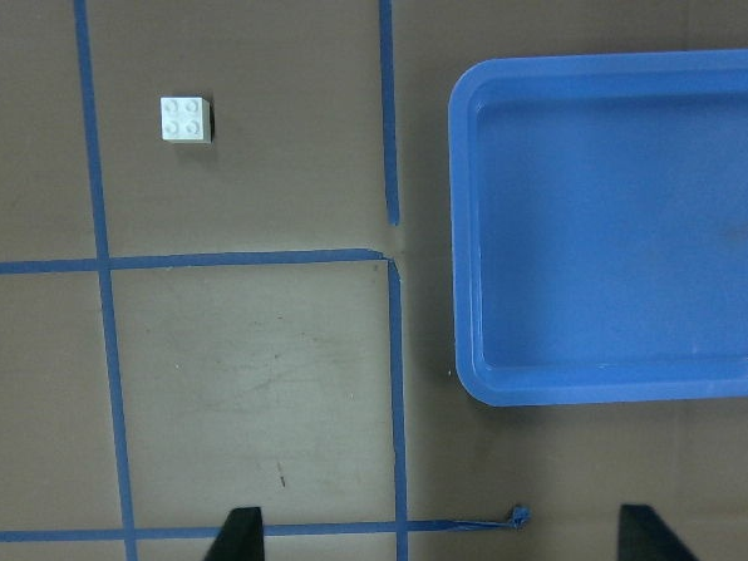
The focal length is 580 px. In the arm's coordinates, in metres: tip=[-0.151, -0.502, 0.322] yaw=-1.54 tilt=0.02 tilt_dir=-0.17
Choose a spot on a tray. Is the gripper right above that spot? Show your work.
Tray: pixel (625, 182)
Going straight down, the gripper lands at: (414, 336)
Offset right in the image ≈ 0.173 m
Offset up in the image ≈ 0.125 m
Image right, in the arm's axes = (cos(yaw), sin(yaw)) = (cos(-1.54), sin(-1.54)) = (0.031, -1.000)
Image up, in the arm's axes = (-sin(yaw), cos(yaw)) = (1.000, 0.031)
Move = offset right × image right + offset up × image up = 0.173 × (0.031, -1.000) + 0.125 × (1.000, 0.031) = (0.130, -0.169) m
New position = tip + move = (-0.151, -0.502) + (0.130, -0.169) = (-0.021, -0.671) m
Distance to move = √(0.130² + (-0.169)²) = 0.213 m
Lined up (within 0.02 m)? 0.213 ≥ 0.02, so no
